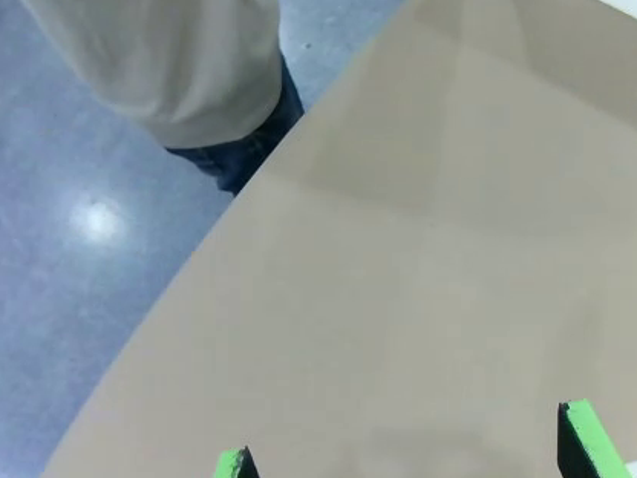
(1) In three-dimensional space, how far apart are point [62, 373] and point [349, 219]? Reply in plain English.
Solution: It comes to 131.1 centimetres.
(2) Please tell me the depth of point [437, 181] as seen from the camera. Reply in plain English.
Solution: 50.8 centimetres from the camera.
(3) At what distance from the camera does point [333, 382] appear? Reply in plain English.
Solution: About 45.3 centimetres from the camera.
